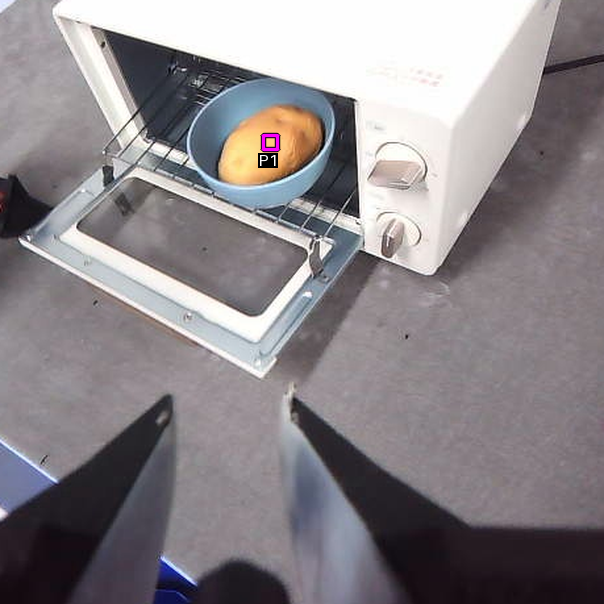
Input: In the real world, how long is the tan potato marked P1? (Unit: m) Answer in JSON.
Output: {"answer_m": 0.092}
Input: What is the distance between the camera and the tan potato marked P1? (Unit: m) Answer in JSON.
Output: {"answer_m": 0.463}
